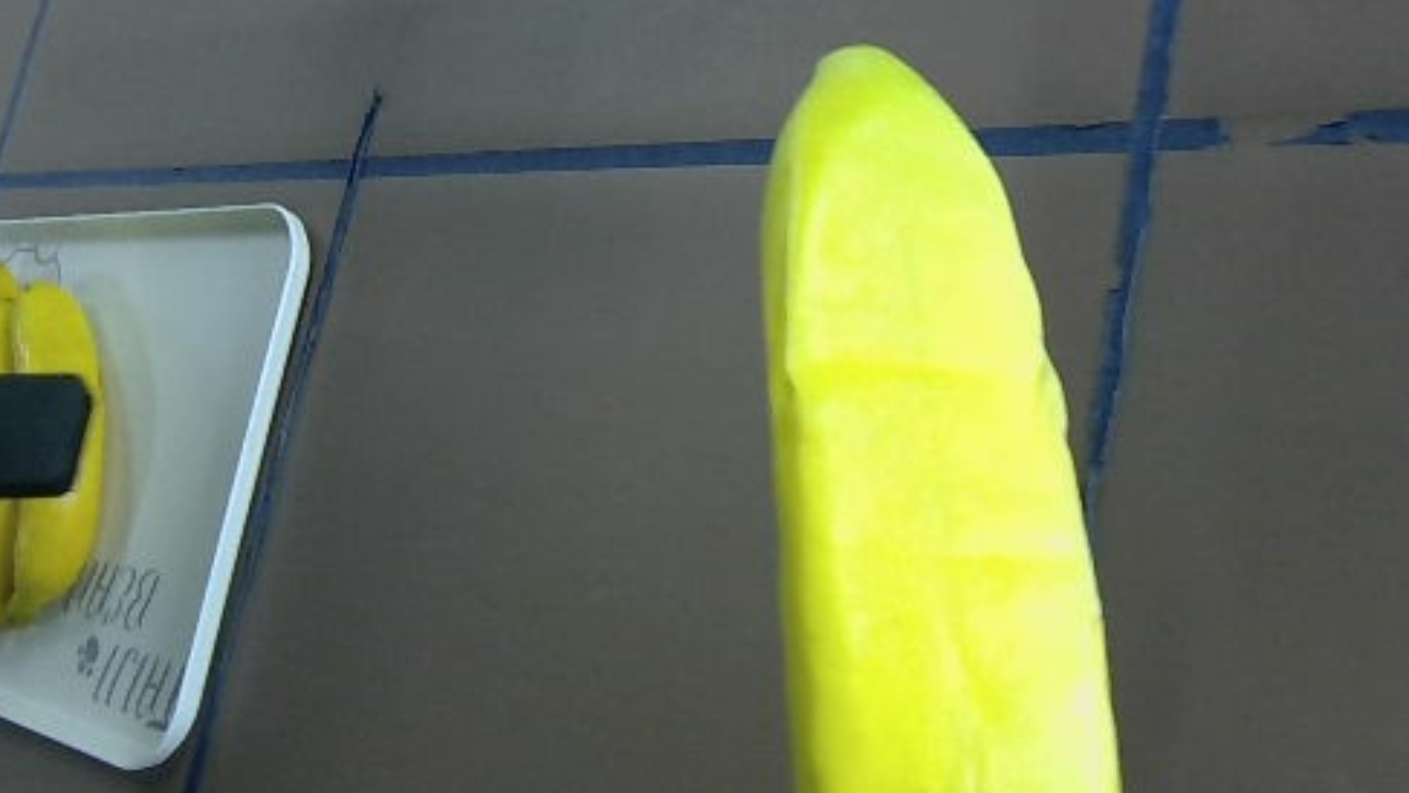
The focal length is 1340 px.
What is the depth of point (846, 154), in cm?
16.2
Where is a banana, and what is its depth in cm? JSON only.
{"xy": [956, 771], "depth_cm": 13.3}
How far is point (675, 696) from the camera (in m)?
0.453
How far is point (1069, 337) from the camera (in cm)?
40.5
